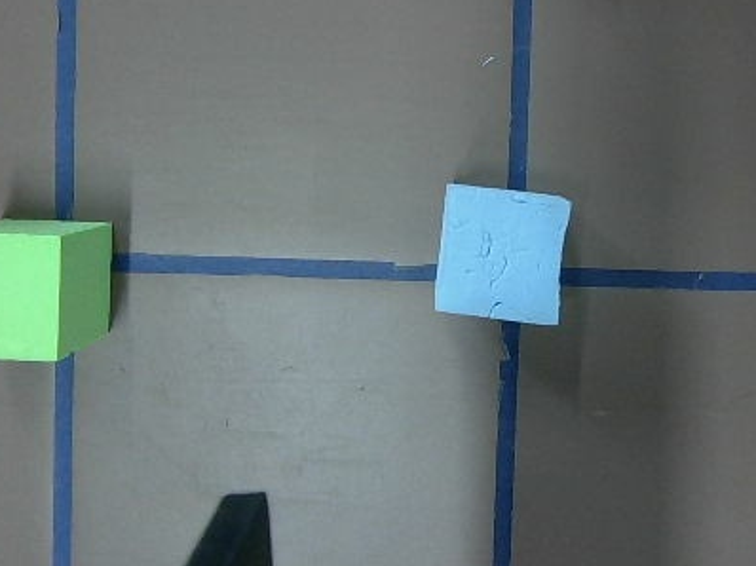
left/right distance from the fingertips to the block at <18, 283>
Use centimetres.
left 22.4
Would the gripper still be short of the block at <18, 283> after advancing 20 centimeters in the direction it points?
Yes.
